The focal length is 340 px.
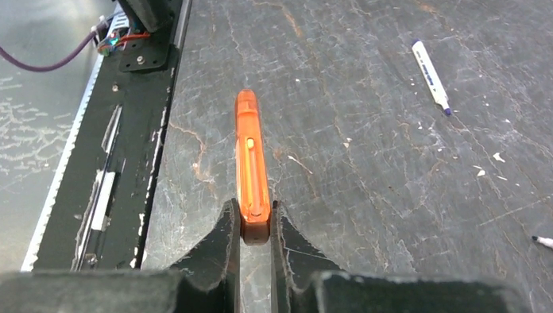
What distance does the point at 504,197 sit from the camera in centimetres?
31.6

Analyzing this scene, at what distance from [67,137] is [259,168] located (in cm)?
37.8

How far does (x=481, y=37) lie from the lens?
42.1cm

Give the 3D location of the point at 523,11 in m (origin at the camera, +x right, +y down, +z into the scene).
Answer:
(0.299, -0.176, 0.434)

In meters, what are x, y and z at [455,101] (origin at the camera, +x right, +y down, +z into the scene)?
(0.192, -0.059, 0.378)

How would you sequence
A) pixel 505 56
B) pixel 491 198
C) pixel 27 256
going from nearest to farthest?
pixel 491 198
pixel 27 256
pixel 505 56

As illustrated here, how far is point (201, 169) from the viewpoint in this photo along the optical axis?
376mm

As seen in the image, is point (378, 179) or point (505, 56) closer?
point (378, 179)

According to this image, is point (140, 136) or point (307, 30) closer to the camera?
point (140, 136)

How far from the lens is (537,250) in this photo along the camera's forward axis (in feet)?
0.947

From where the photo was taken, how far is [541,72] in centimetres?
38.2

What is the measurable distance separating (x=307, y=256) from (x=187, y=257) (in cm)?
3.1

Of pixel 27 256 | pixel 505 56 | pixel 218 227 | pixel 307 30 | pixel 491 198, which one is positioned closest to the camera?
pixel 218 227

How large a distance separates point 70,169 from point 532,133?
501 millimetres

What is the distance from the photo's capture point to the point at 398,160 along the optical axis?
350 millimetres

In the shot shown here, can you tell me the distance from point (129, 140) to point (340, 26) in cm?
30.9

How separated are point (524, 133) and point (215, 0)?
1.465ft

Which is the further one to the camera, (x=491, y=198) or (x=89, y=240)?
(x=89, y=240)

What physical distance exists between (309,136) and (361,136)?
0.180 feet

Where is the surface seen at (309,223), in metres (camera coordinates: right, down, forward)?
(0.031, 0.064, 0.327)

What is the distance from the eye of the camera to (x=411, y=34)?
0.439 meters

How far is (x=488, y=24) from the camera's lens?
43.0cm

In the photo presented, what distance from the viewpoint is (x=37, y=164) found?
40.9 centimetres
